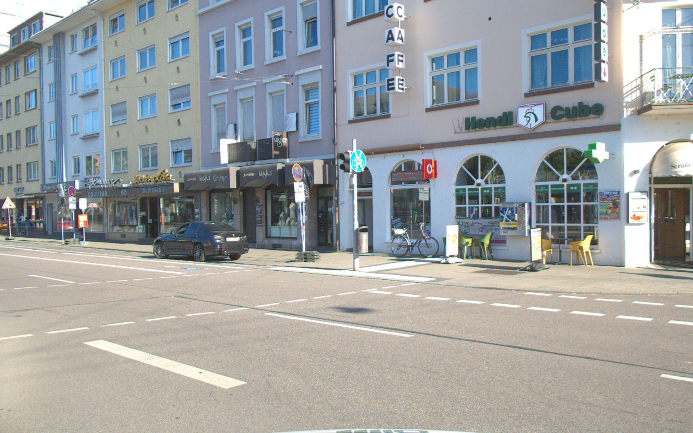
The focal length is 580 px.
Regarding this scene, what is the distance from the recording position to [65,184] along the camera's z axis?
118 feet

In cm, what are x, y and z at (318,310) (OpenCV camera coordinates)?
(-53, 148, 929)

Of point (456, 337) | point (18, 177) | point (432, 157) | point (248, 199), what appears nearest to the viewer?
point (456, 337)

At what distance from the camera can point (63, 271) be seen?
16.6 metres

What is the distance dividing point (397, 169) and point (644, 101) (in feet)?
29.2

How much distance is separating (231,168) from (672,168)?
18195 mm

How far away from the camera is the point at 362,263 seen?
57.6ft

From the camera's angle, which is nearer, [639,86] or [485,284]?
[485,284]

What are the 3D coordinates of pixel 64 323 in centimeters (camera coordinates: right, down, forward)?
(-409, 150, 828)

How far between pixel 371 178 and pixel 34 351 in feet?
60.0

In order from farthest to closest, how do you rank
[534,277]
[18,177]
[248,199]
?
[18,177], [248,199], [534,277]

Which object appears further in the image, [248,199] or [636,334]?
[248,199]

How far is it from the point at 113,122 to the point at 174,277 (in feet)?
86.7

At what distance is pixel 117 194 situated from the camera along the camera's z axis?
3718 centimetres

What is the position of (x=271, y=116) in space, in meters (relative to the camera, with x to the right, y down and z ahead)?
(-3.80, -4.31, 27.31)

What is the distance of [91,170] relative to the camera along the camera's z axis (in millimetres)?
40915

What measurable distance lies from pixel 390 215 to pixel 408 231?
215cm

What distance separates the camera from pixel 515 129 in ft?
62.2

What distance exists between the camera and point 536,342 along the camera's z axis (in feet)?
22.8

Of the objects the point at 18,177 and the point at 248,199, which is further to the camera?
the point at 18,177

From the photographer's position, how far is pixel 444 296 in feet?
35.7

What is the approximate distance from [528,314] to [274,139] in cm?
1853

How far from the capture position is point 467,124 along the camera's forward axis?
19.9m
